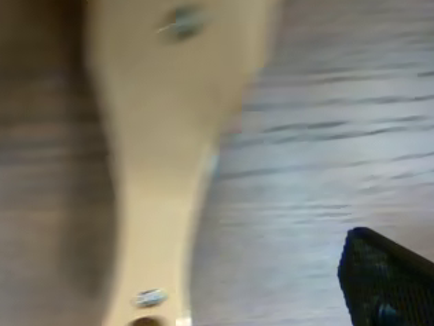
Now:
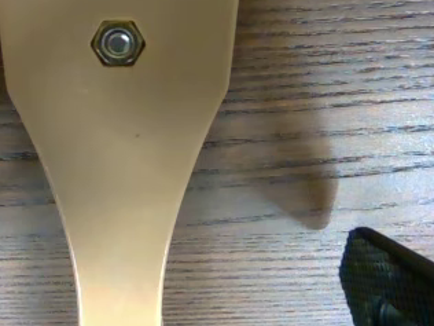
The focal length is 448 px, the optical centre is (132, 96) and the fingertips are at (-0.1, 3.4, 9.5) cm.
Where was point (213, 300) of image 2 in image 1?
[221, 245]
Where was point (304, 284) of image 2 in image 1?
[292, 230]
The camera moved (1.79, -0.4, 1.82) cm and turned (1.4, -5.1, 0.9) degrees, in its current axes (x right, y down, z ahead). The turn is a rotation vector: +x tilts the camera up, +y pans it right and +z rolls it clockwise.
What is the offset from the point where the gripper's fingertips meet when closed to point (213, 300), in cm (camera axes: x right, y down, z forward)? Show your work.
Same point in image 1: (221, 245)
Lens distortion: small
With the camera's turn undone = (221, 245) rotated by (-1.4, 5.1, -0.9) degrees = (267, 259)
Parallax in x = 267 - 213 = 54 px
Pixels from centre = 267 - 132 = 135 px
Depth = (focal length × move right - pixels from centre × move ahead) / parallax = (448 × 1.79 - 135 × 1.82) / 54 = (801.92 - 245.7) / 54 = 556.22 / 54 = 10.3 cm
Right of the camera = (x - centre x) × depth / focal length = (213 - 132) × 10.3 / 448 = 1.9 cm
Down from the camera = (y - centre y) × depth / focal length = (300 - 96) × 10.3 / 448 = 4.7 cm
From the fingertips = (right, down, depth) - fingertips = (1.9, 4.7, 10.3) - (-0.1, 3.4, 9.5) = (2.0, 1.3, 0.8) cm
Would the fingertips close on that exact spot? maybe
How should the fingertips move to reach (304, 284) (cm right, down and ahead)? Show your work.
Same point in image 1: (292, 230)
Lens distortion: small
With the camera's turn undone = (292, 230) rotated by (-1.4, 5.1, -0.9) degrees = (342, 244)
Parallax in y = 244 - 284 = -40 px
Pixels from centre = 244 - 96 = 148 px
Depth = (focal length × move down - pixels from centre × move ahead) / parallax = (448 × (-0.4) - 148 × 1.82) / (-40) = (-179.2 - 269.36) / (-40) = -448.56 / (-40) = 11.2 cm
Right of the camera = (x - centre x) × depth / focal length = (304 - 132) × 11.2 / 448 = 4.3 cm
Down from the camera = (y - centre y) × depth / focal length = (284 - 96) × 11.2 / 448 = 4.7 cm
From the fingertips = (right, down, depth) - fingertips = (4.3, 4.7, 11.2) - (-0.1, 3.4, 9.5) = (4.4, 1.3, 1.7) cm
Would the fingertips close on that exact spot? no
